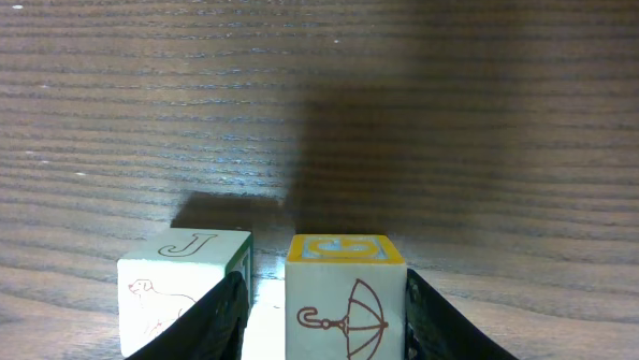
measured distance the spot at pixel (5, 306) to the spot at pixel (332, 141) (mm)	137
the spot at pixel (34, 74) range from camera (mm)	116
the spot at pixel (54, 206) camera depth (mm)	122
